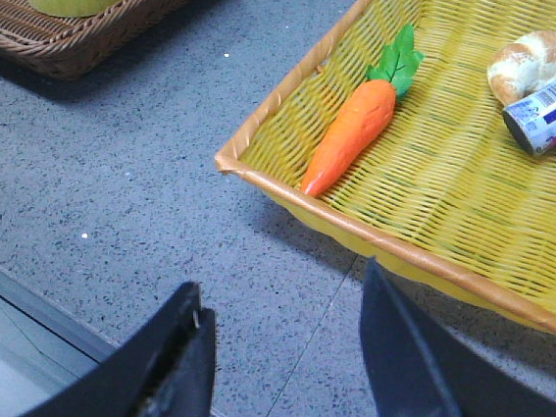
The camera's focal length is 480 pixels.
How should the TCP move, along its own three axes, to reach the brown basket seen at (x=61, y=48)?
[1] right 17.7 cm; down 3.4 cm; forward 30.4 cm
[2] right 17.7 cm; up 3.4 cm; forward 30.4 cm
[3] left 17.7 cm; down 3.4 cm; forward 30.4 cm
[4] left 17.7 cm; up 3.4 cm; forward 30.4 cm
4
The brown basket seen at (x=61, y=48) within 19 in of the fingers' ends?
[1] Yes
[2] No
1
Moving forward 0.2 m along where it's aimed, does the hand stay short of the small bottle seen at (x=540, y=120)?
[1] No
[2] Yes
2
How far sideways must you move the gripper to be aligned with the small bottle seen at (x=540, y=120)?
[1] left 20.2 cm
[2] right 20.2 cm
2
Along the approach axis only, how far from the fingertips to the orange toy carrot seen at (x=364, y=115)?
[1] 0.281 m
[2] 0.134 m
1
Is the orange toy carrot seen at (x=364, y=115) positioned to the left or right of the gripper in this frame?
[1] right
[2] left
1
